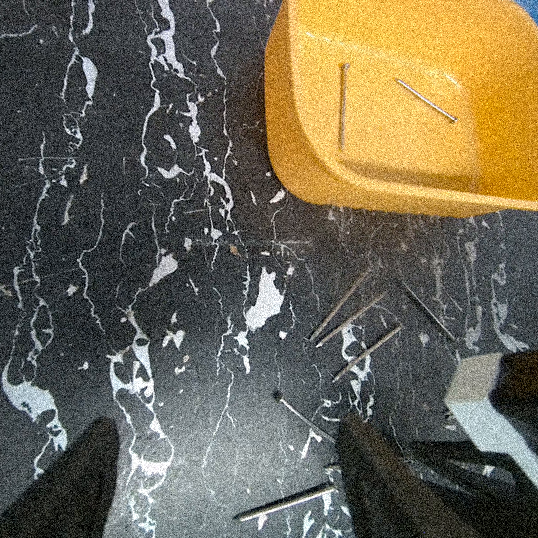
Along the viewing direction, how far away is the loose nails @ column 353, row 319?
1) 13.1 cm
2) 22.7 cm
2
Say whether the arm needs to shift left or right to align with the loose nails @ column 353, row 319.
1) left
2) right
2
